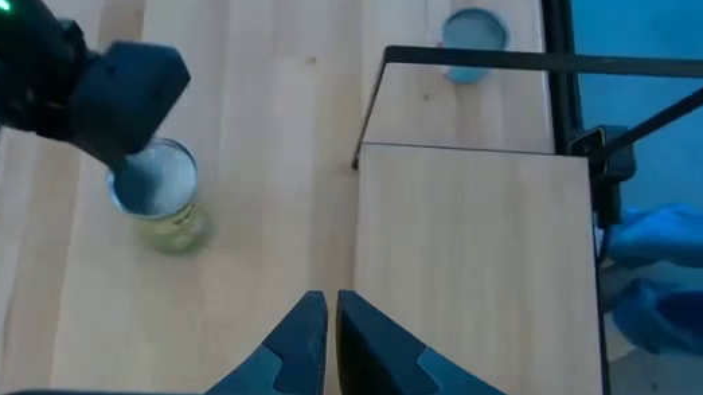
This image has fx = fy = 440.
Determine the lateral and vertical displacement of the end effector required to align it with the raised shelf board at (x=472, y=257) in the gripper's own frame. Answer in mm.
Right 142 millimeters, then down 85 millimeters
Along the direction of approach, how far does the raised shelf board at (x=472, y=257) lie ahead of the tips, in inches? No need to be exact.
Around 9 inches
